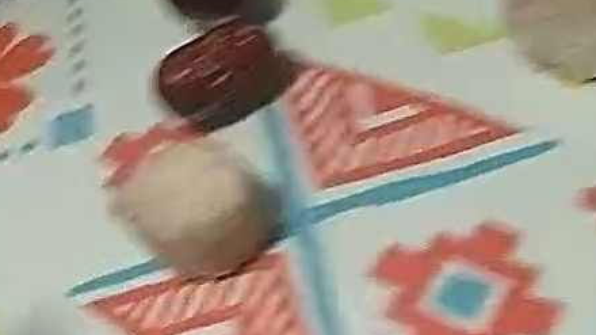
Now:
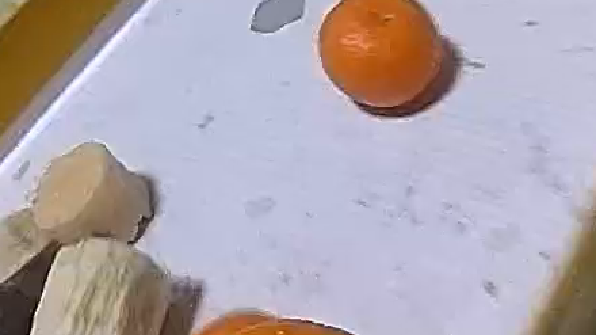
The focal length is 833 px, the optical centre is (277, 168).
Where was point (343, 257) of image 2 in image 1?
out of view
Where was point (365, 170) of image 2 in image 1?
out of view
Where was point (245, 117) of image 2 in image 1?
out of view
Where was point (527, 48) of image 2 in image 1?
out of view
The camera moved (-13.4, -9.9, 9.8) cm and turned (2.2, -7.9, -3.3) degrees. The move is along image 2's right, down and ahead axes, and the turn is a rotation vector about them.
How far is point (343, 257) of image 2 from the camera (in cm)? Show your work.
Same point in image 1: out of view, so can't triangulate
Depth ≈ 23.0 cm
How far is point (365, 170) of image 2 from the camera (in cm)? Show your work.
Same point in image 1: out of view, so can't triangulate
Depth ≈ 24.7 cm
